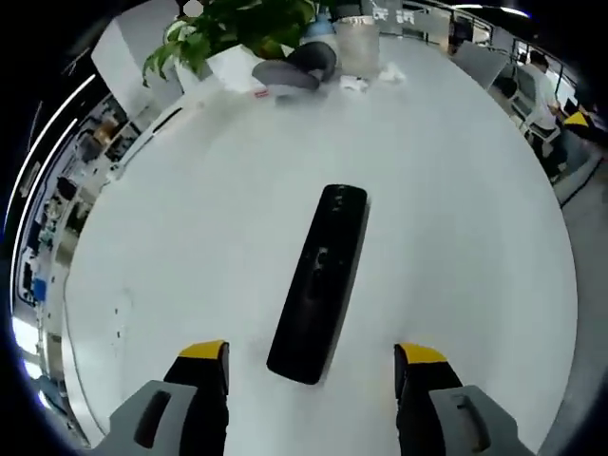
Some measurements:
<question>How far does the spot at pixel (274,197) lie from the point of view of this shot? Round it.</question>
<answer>Approx. 7 in.</answer>
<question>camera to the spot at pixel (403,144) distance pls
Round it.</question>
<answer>Approx. 7 in.</answer>
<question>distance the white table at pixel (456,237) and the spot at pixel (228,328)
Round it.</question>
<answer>Approx. 8 in.</answer>
